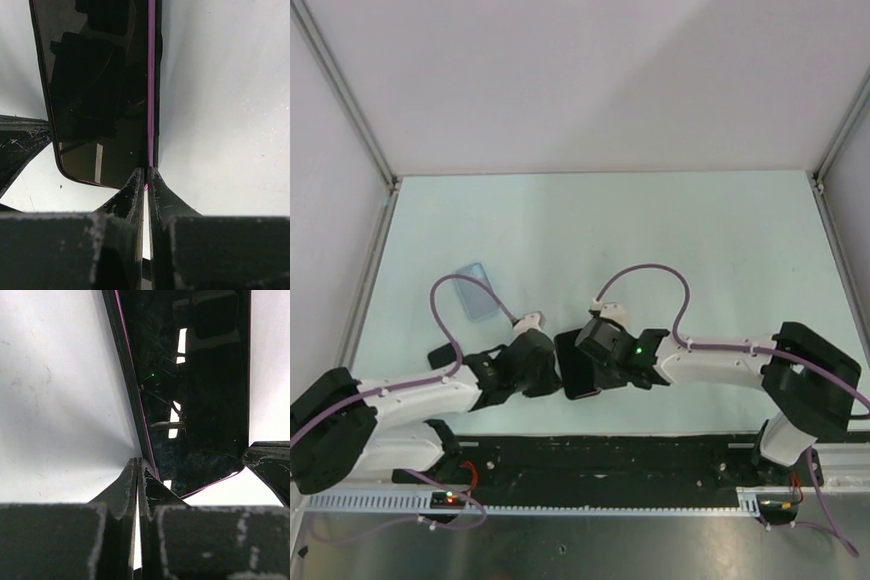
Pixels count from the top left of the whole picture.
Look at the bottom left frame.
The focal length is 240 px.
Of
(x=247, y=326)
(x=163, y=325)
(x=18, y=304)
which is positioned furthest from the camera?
(x=247, y=326)

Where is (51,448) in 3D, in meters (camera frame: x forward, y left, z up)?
(0.120, 0.049, -0.007)

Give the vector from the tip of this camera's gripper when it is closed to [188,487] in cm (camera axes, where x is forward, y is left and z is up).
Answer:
(0.6, -3.5, -1.8)

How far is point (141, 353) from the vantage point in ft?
0.386

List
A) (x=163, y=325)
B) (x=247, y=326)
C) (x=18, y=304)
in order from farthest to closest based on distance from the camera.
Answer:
(x=247, y=326) > (x=163, y=325) > (x=18, y=304)

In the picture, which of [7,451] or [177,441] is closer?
[7,451]

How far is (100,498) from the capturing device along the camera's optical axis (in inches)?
3.33

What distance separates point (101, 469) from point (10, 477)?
4.8 centimetres

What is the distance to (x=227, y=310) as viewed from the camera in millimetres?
128

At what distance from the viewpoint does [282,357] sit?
17.3 centimetres

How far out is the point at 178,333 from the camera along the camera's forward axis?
0.120 m

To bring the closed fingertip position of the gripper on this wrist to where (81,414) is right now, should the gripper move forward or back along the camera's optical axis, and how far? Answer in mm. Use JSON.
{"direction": "back", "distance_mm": 28}

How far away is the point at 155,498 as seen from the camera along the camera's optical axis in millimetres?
85

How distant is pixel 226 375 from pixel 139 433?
0.204ft

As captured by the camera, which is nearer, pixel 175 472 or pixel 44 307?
pixel 44 307

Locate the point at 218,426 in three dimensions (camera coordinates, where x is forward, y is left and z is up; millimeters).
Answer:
(148, -46, 5)

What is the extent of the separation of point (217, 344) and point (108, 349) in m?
0.060

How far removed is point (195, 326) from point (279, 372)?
0.093 m

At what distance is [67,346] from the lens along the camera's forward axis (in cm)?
10.8

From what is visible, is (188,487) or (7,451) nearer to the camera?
(7,451)

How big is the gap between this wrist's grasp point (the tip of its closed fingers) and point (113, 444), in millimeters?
22

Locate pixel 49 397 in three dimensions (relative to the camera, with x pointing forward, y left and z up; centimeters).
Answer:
(11.2, 4.6, 1.8)

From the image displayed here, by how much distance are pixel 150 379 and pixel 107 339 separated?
2.9 cm

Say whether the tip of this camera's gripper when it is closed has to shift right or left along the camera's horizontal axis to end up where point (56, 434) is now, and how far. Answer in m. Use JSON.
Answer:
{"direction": "left", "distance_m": 0.040}

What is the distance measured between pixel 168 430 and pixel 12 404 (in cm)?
8.1

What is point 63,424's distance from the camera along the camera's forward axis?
0.391ft

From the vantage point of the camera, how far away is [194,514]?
3.3cm
